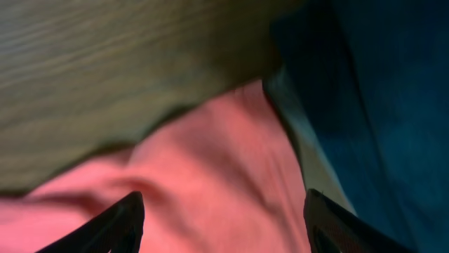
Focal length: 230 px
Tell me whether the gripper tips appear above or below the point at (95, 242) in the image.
above
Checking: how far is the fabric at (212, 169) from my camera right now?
16.3 cm
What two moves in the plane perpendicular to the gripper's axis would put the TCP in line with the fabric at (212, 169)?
0.7 cm left; 2.5 cm down
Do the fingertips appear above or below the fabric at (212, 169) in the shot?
below
